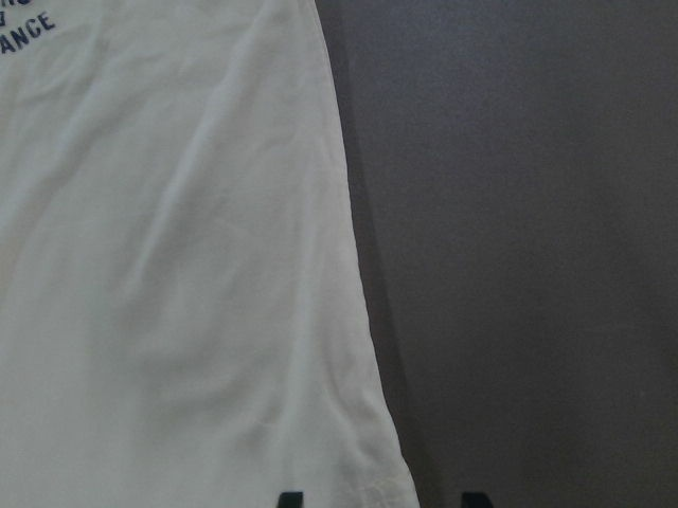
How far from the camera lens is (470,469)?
17.0 cm

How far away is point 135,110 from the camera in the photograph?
0.212m

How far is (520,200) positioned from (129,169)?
0.524 ft

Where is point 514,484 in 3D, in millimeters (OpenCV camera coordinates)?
(60, 79, 168)

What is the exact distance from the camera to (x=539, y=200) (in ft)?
0.622

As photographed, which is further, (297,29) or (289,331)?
(297,29)

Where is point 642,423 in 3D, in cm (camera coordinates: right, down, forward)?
(10.4, 5.9, 16.9)

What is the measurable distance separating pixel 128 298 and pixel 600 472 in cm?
18.3

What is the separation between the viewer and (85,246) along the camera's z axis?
0.653 feet

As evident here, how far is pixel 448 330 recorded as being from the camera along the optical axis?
0.181 metres

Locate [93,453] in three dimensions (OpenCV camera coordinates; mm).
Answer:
(-91, 74, 180)

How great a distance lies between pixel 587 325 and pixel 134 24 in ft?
0.752

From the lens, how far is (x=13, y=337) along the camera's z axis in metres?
0.193

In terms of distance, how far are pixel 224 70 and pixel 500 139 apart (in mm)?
122

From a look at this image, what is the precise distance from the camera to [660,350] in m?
0.173

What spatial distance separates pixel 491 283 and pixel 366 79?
99 millimetres

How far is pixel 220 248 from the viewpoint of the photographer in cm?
19.5

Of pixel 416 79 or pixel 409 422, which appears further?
pixel 416 79

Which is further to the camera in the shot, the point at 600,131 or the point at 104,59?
the point at 104,59

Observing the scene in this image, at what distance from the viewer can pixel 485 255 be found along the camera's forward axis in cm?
18.6

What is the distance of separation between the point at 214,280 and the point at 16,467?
3.94 inches
